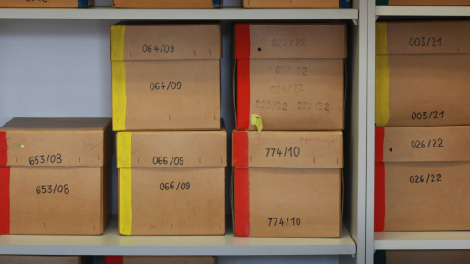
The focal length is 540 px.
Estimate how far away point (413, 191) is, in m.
1.36
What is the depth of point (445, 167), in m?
1.36
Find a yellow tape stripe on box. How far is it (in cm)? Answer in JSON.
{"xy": [381, 76], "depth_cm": 133.9}
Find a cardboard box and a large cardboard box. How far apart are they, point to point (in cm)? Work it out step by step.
Cardboard box: pixel (165, 41), depth: about 132.9 cm
Large cardboard box: pixel (290, 76), depth: about 133.4 cm
Offset across the image: about 31.9 cm
Depth offset = 133.4 - 132.9 = 0.5 cm
Total distance = sqrt(offset across the image^2 + depth offset^2) = sqrt(31.9^2 + 0.5^2) = 31.9 cm
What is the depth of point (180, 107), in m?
1.35
